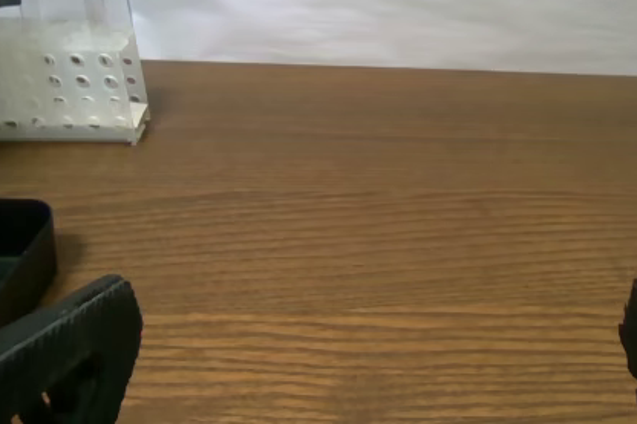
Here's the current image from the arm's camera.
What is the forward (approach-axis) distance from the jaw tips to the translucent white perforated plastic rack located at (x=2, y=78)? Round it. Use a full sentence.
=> The forward offset of the translucent white perforated plastic rack located at (x=2, y=78) from the gripper's fingertips along the approach axis is 0.28 meters.
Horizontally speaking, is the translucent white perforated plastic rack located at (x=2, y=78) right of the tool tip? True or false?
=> False
